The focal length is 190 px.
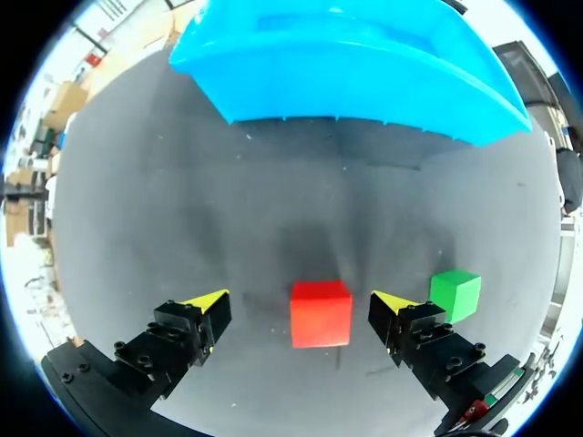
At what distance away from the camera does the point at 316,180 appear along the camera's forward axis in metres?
0.112

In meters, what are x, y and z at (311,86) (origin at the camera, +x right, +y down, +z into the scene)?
(0.006, -0.069, 0.079)

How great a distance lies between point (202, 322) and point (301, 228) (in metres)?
0.074

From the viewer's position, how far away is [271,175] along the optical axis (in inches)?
4.40

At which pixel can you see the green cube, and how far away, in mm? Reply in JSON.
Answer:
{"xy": [455, 294], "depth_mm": 85}

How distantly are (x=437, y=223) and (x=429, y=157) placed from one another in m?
0.049

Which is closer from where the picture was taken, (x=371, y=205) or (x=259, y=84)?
(x=259, y=84)

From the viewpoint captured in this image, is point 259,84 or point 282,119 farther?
point 282,119

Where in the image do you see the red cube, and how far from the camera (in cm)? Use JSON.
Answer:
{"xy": [321, 314], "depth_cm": 8.4}

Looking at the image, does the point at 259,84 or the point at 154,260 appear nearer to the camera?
the point at 259,84

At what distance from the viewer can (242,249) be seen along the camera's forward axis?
0.112 m

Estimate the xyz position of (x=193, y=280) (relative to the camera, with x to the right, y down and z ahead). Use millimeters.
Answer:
(-71, 39, 111)

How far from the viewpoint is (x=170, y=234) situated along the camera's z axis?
0.362 ft

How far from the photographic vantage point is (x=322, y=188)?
0.369ft

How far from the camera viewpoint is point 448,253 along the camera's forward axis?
4.49 inches

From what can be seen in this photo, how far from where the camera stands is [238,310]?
11.3 centimetres

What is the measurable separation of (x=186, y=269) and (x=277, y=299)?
6.5cm

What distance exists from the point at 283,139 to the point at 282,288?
0.302ft

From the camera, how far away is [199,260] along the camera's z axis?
111 mm
